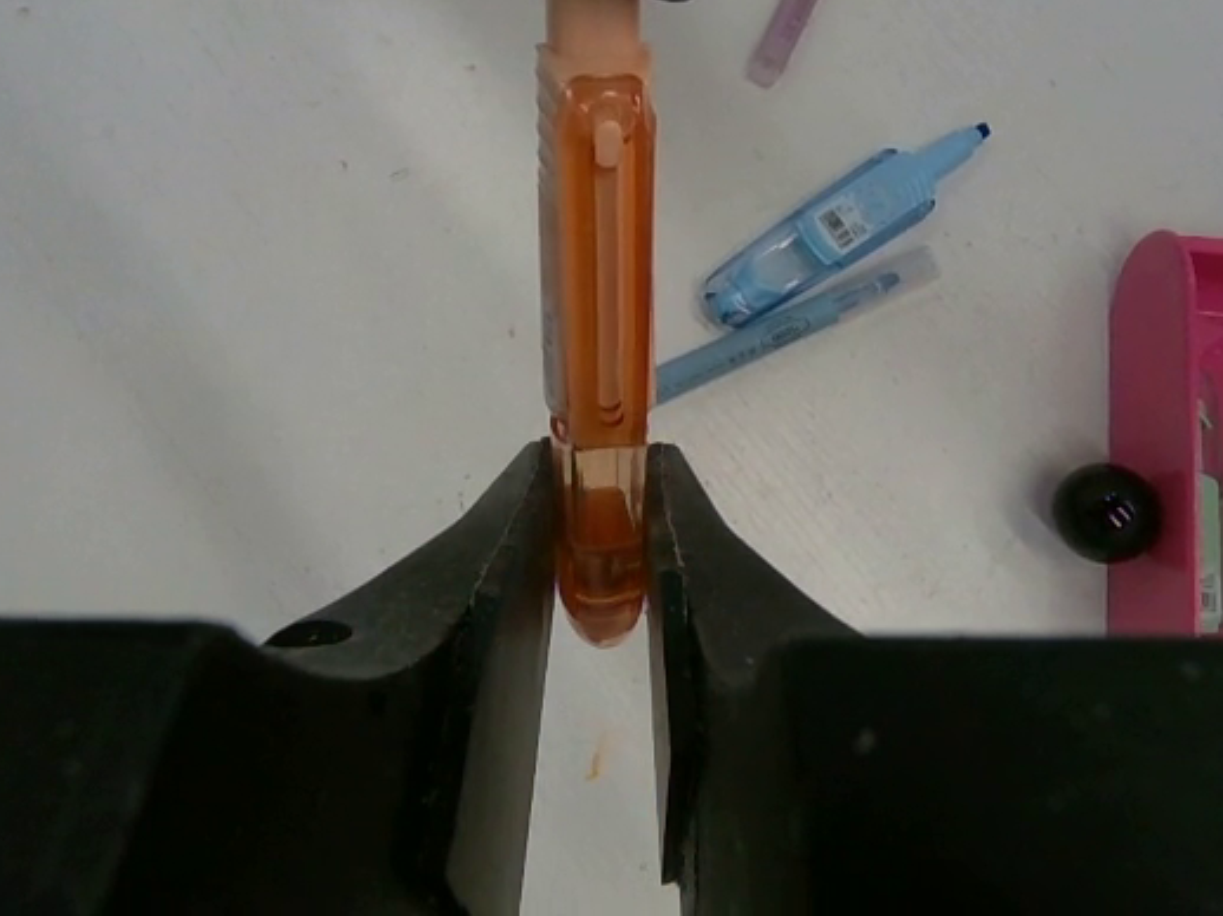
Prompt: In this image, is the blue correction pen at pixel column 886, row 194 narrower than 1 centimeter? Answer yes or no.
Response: no

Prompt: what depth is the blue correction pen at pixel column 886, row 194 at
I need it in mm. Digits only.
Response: 305

